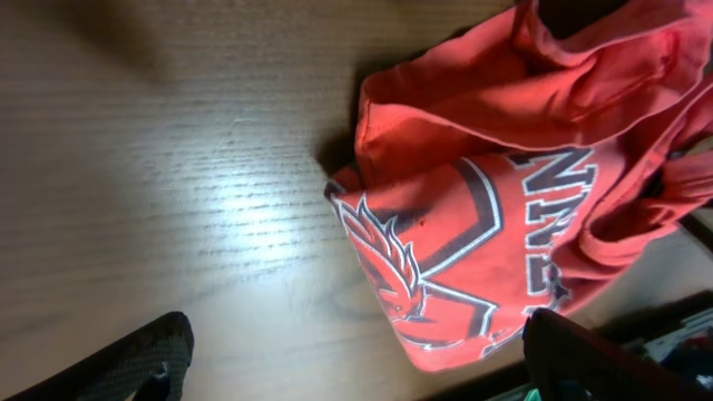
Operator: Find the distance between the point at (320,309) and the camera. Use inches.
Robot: The camera is 9.0 in from the point at (320,309).
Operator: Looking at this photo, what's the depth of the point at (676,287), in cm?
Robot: The point at (676,287) sits about 45.7 cm away.
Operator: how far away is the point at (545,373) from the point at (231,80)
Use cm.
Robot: Roughly 14.1 cm in a straight line.
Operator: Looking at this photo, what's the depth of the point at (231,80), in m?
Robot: Maybe 0.141 m.
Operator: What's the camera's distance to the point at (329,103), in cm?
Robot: Roughly 16.1 cm.
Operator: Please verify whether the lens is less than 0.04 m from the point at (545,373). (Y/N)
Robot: N.
